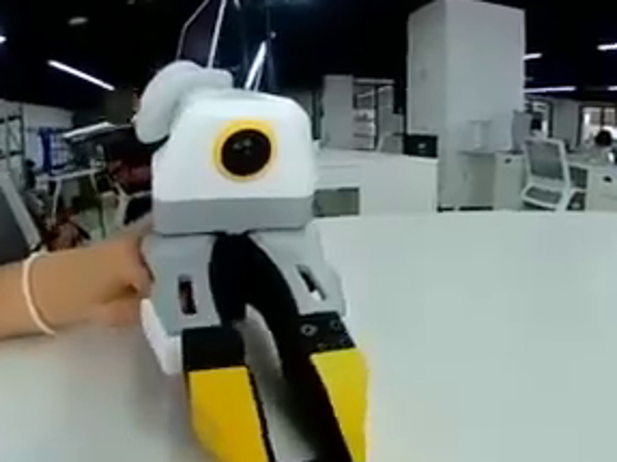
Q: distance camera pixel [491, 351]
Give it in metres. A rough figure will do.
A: ~0.21 m
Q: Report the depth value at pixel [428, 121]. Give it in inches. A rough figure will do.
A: ~191 in
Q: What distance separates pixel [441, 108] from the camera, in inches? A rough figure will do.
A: ~181 in
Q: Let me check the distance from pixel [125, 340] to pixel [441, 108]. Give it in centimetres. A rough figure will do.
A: ~480 cm
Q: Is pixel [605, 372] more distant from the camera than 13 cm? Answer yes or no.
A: Yes
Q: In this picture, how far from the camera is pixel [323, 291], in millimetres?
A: ~181 mm
